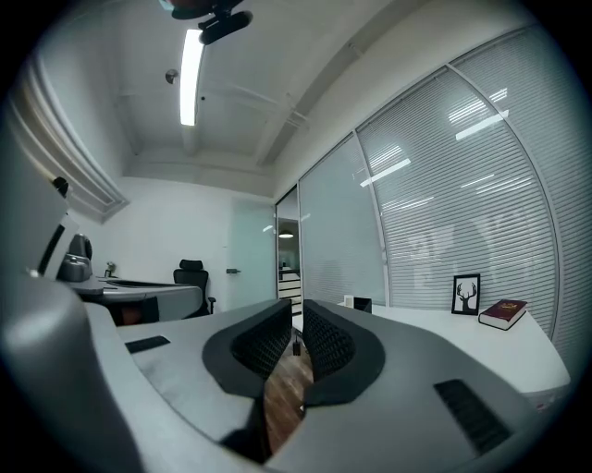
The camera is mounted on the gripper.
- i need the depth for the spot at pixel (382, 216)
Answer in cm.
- It's about 92.6 cm away.
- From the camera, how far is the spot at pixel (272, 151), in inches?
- Estimated at 103.8 in.
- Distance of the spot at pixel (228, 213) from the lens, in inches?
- Looks like 90.1 in.
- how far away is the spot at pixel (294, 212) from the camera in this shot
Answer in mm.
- 2643 mm from the camera.
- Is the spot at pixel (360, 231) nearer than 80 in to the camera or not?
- yes
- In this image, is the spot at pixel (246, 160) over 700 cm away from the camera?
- no
